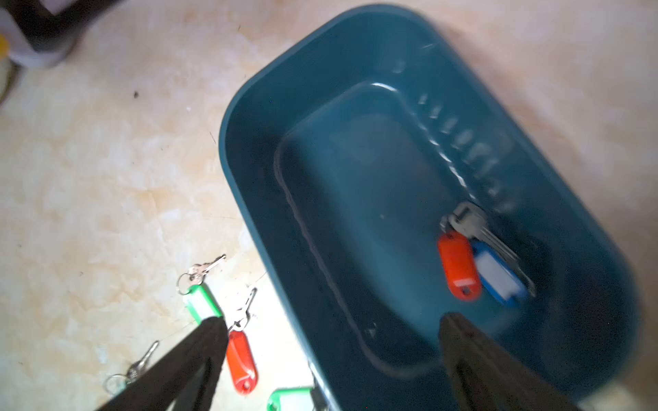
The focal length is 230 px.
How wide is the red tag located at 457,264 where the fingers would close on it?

2.2 cm

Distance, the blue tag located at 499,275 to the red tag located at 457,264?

3.2 cm

